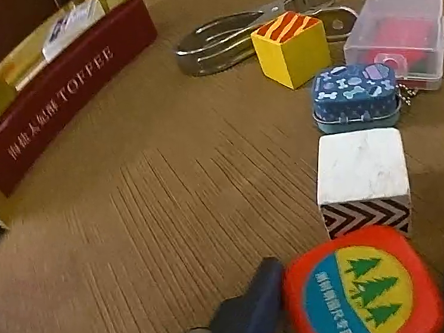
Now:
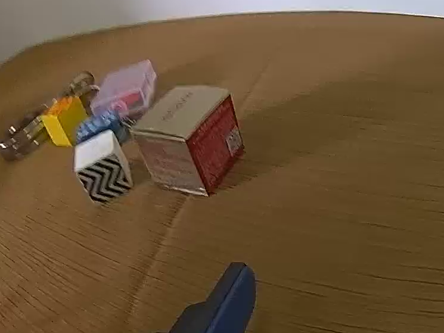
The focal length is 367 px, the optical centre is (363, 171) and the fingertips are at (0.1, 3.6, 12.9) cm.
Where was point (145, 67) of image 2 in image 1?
[436, 11]
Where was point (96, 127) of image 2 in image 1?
[354, 91]
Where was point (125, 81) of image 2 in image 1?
[405, 25]
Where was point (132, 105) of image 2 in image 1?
[414, 67]
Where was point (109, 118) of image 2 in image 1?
[379, 82]
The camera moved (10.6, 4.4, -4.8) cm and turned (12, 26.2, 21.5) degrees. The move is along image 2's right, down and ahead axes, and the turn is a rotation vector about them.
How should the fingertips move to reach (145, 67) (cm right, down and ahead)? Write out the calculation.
Match in image 1: (436, 11)
Lens distortion: too large to triangulate
Depth by eye ≈ 25.7 cm
Right of the camera ≈ -18.2 cm
Down from the camera ≈ -8.7 cm
Offset = (right, down, depth) - fingertips = (-18.2, -8.7, 25.7) - (0.1, 3.6, 12.9) = (-18.3, -12.3, 12.8) cm
Would the fingertips close on that exact spot? no
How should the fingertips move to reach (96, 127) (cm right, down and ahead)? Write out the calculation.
Match in image 1: (354, 91)
Lens distortion: too large to triangulate
Depth by eye ≈ 19.9 cm
Right of the camera ≈ -18.1 cm
Down from the camera ≈ -2.9 cm
Offset = (right, down, depth) - fingertips = (-18.1, -2.9, 19.9) - (0.1, 3.6, 12.9) = (-18.2, -6.5, 7.0) cm
Would the fingertips close on that exact spot? no
